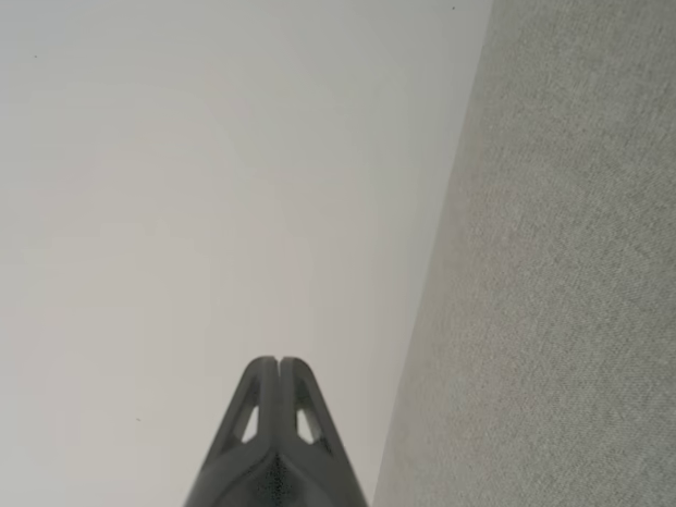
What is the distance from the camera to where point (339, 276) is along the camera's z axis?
0.603 meters

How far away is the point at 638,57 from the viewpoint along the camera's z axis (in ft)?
0.625

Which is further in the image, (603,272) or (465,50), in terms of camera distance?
(465,50)

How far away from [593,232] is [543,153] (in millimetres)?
52

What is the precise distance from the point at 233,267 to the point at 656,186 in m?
0.456

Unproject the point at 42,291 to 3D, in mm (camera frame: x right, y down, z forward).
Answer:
(-330, 42, 561)

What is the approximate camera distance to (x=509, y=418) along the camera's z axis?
265 millimetres

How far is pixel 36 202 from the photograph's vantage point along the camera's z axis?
524 millimetres

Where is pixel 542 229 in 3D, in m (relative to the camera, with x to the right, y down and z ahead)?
(0.087, -0.010, 0.244)

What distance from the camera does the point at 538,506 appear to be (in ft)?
0.774

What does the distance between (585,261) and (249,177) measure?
1.286 ft

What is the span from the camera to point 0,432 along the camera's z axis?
62.0cm

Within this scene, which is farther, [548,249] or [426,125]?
[426,125]

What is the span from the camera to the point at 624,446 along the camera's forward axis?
0.187 meters

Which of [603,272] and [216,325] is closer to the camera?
[603,272]

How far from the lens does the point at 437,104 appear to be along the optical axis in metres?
0.586

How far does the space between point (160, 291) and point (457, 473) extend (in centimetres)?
38.1

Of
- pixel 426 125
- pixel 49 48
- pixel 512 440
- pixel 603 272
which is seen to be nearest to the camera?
pixel 603 272

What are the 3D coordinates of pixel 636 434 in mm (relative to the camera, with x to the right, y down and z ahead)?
(97, 59, 183)

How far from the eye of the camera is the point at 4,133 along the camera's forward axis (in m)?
0.494

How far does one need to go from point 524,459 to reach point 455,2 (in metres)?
0.450

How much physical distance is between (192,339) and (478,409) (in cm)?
39.9

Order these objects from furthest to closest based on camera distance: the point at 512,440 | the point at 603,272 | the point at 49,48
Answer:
the point at 49,48, the point at 512,440, the point at 603,272
